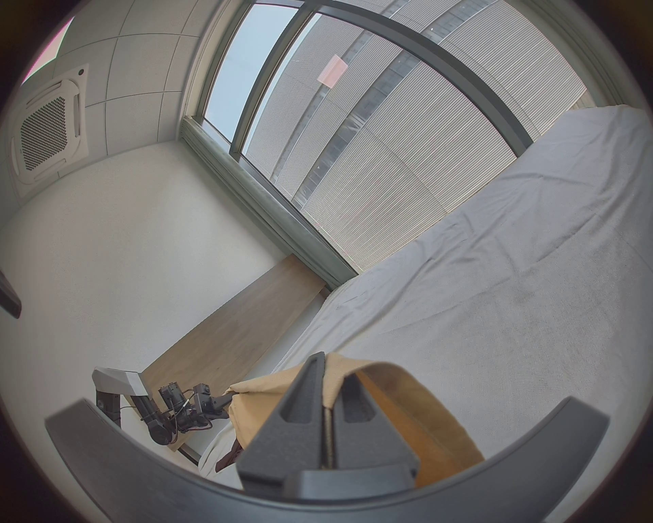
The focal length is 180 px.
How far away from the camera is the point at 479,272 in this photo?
329 millimetres

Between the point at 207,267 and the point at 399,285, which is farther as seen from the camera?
the point at 207,267

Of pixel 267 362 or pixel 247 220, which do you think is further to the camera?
pixel 247 220

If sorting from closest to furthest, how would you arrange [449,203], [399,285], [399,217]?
[399,285] → [449,203] → [399,217]

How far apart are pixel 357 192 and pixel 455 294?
3.079ft

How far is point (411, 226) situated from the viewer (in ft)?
3.356

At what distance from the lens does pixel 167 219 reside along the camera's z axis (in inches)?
41.08

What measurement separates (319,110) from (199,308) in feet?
4.830

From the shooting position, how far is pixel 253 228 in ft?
4.814

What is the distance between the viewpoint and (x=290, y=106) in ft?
3.340

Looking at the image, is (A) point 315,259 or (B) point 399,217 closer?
(B) point 399,217

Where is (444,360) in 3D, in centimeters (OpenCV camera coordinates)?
(20.3, 16.9, 24.2)

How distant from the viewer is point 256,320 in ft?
3.378

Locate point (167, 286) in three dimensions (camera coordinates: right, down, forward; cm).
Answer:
(-97.1, 15.0, 85.3)

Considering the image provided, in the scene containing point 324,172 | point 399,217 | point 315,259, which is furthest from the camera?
point 315,259

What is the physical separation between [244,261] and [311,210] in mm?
653

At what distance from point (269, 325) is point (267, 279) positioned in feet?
1.092

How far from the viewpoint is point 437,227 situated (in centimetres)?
76.3

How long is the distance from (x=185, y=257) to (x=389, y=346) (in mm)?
1294

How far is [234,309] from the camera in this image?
995 mm

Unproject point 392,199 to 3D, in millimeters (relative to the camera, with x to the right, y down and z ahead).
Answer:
(412, -385, 1013)

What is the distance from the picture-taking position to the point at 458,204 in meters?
0.809

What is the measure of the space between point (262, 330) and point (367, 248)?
2.941ft
